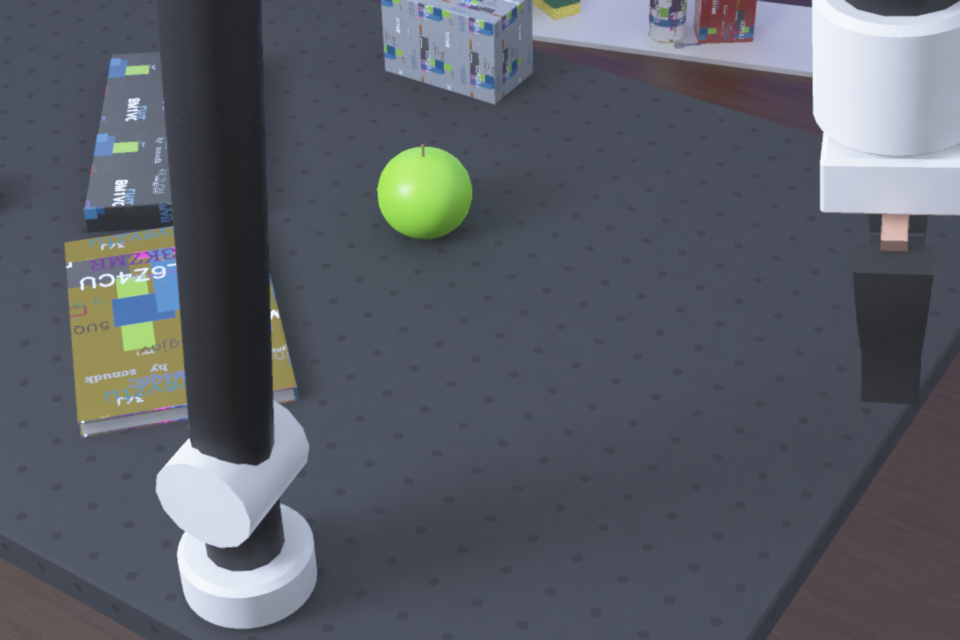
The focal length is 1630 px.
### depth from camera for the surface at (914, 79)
58.4 centimeters.

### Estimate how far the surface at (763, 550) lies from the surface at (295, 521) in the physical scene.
29.5 centimeters.

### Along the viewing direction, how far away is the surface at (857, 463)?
109.2 centimeters.

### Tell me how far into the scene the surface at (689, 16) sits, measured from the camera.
301.8 centimeters.

